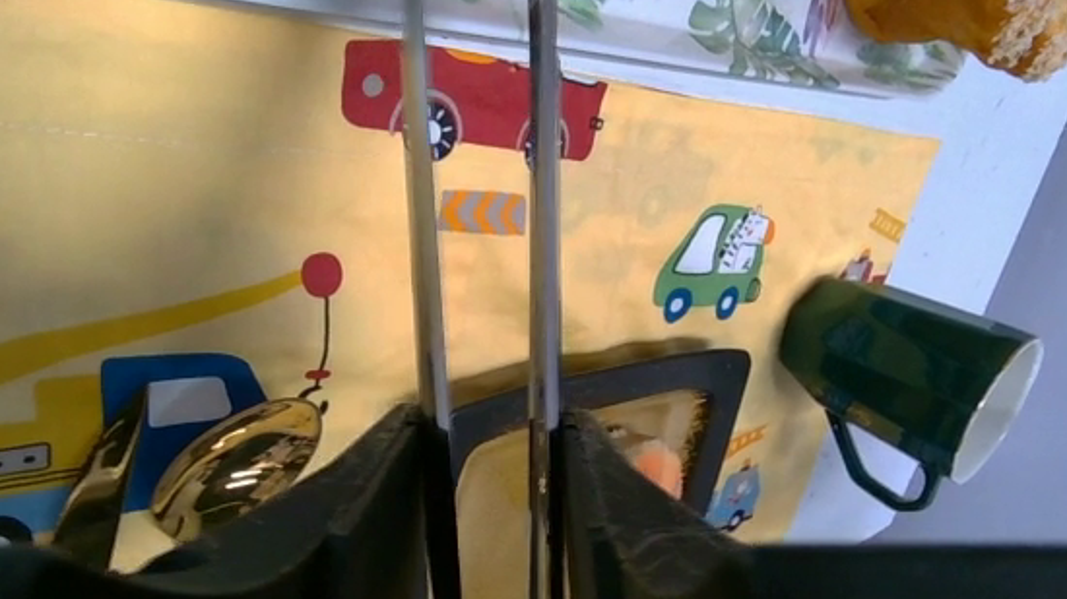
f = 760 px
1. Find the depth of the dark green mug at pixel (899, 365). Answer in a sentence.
It's roughly 38.6 cm from the lens.
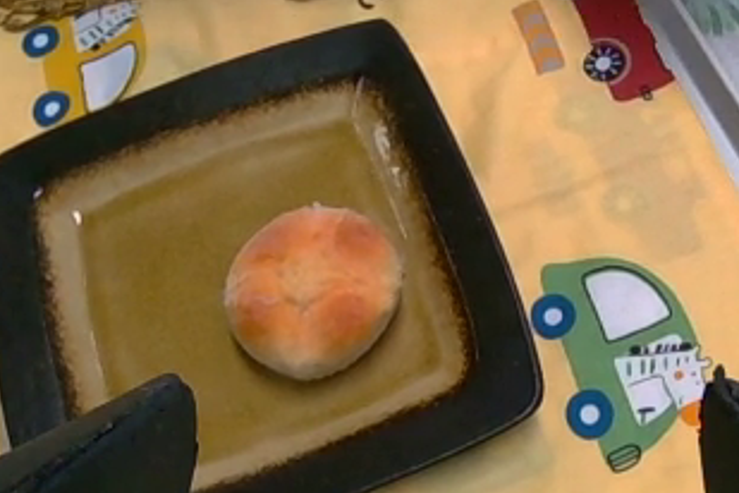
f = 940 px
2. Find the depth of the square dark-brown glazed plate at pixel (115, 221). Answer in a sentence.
It's roughly 40.1 cm from the lens.
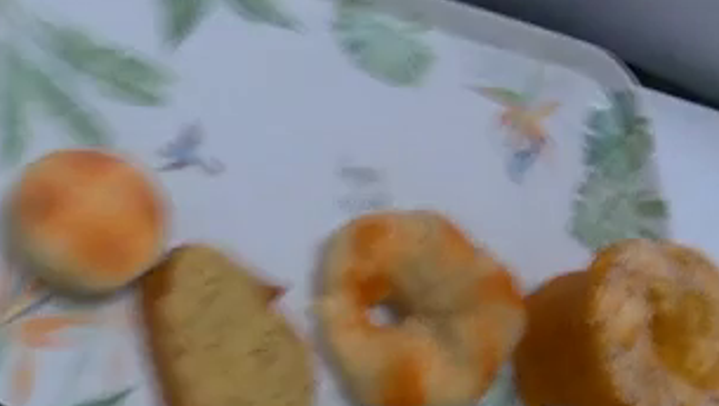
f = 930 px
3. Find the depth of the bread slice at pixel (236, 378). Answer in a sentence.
It's roughly 39.6 cm from the lens.
